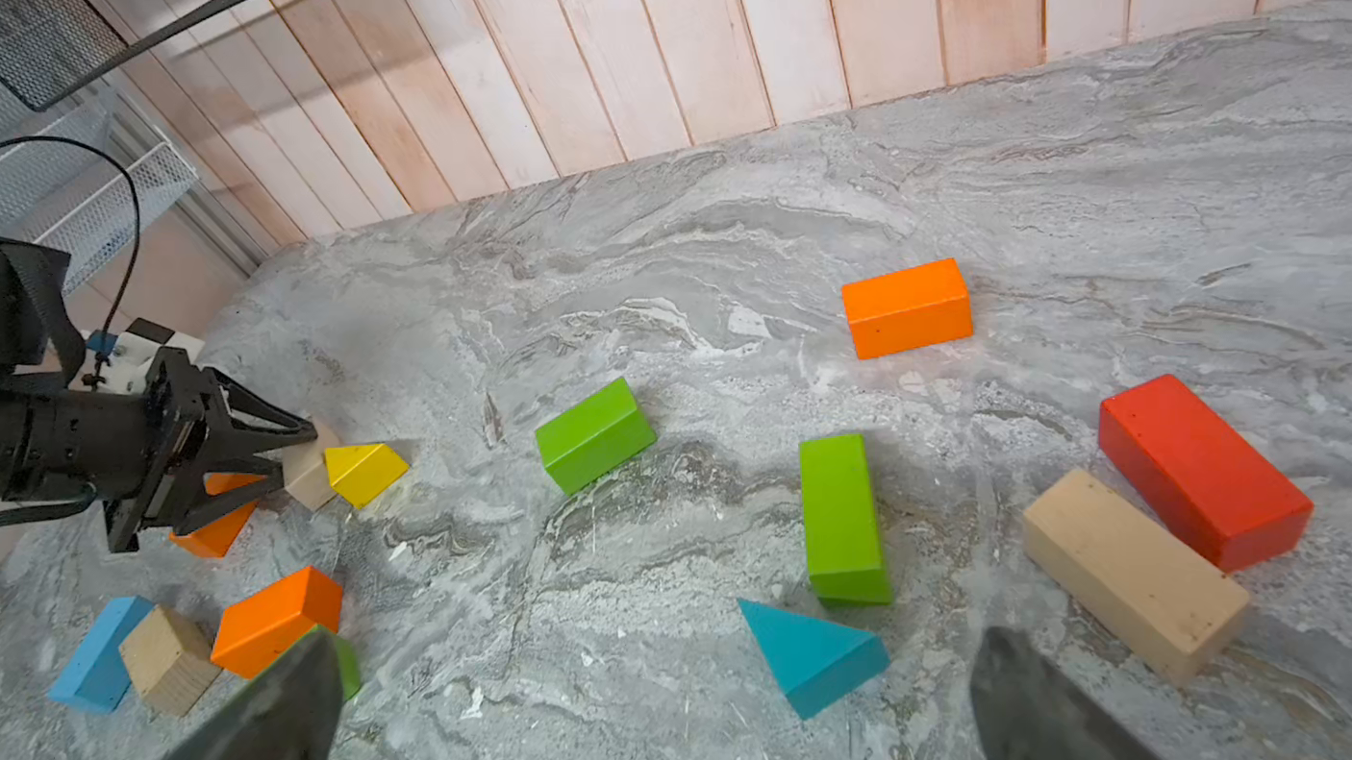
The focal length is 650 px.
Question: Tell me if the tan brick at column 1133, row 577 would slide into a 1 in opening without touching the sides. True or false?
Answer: false

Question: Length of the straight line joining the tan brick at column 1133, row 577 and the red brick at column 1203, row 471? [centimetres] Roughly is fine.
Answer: 5 cm

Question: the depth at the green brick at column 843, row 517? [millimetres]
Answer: 270 mm

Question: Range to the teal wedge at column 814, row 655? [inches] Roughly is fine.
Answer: 9 in

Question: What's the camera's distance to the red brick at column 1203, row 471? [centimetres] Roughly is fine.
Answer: 23 cm

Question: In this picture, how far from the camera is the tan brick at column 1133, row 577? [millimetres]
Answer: 215 mm

